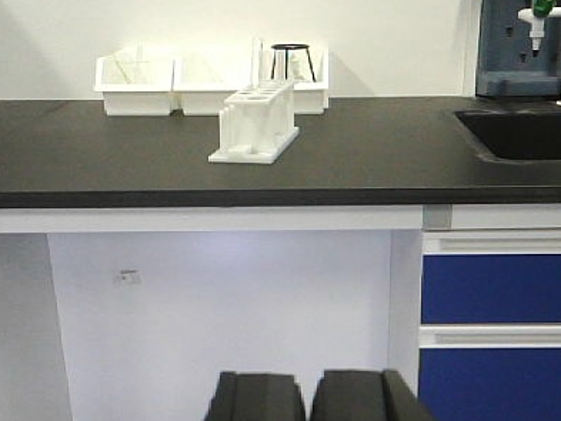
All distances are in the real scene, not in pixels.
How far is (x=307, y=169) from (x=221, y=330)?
19.16 inches

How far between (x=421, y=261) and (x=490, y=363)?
187 mm

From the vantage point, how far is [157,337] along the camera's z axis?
4.601 ft

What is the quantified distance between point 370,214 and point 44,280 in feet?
2.29

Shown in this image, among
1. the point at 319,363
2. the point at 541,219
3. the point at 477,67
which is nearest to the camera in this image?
the point at 541,219

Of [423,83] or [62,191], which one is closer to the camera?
[62,191]

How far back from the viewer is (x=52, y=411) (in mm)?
1388

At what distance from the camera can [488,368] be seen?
101.8cm

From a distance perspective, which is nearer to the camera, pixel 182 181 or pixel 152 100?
pixel 182 181

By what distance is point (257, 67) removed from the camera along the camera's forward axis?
1.44 meters

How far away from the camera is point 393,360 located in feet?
4.21

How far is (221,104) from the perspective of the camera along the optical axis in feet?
4.74

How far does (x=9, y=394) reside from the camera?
1197 mm

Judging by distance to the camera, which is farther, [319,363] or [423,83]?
[423,83]

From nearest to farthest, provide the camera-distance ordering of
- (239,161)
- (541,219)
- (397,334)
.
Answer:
1. (541,219)
2. (239,161)
3. (397,334)

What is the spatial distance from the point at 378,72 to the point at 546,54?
0.36m

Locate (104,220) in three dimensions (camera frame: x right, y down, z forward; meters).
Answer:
(-0.236, 0.014, 0.966)

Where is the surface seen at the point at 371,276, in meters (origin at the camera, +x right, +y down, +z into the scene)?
(0.174, 0.125, 1.336)

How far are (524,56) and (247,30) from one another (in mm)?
616

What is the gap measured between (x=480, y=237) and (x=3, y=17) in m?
1.21

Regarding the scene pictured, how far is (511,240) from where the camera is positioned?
3.160ft

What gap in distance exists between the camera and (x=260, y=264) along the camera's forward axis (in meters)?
1.34

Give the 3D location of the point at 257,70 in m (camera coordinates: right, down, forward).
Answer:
(-0.045, -0.281, 1.435)
